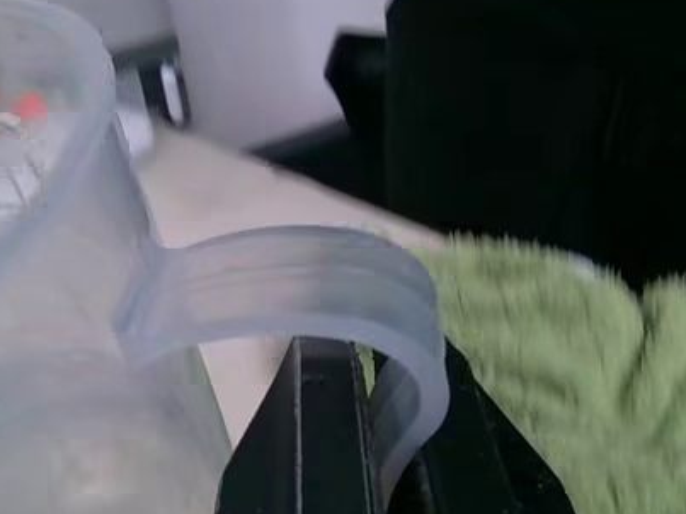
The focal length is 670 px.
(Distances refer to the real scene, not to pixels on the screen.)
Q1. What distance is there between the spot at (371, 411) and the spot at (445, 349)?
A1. Roughly 0.011 metres in a straight line.

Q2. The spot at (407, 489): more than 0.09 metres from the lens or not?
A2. No

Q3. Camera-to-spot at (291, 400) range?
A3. 0.068 metres.

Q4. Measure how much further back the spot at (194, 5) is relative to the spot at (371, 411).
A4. The spot at (194, 5) sits 0.780 metres further back.

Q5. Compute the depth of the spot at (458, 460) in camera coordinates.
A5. Estimated at 0.065 metres.

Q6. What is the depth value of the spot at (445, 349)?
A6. Approximately 0.076 metres.

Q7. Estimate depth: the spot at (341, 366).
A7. That's 0.072 metres.

